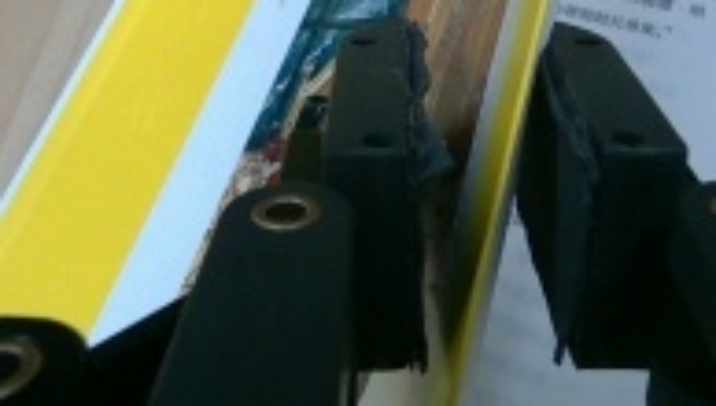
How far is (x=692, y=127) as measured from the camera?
15.8 centimetres

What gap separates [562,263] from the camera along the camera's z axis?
3.46 inches

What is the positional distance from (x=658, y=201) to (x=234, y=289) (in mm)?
42

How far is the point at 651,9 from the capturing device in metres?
0.17

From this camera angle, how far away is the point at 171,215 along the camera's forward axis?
0.17 metres

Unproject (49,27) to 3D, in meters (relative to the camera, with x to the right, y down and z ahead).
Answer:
(-0.080, -0.046, 0.209)

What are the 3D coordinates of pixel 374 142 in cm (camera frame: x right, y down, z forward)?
(0.2, -0.6, 8.4)

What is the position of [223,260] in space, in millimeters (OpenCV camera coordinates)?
(-12, 5, 72)

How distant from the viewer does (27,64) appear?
20.8 cm

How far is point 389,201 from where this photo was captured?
8.2cm

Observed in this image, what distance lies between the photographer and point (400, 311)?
0.09 metres

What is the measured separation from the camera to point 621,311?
0.08 metres

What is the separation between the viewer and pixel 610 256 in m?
0.08
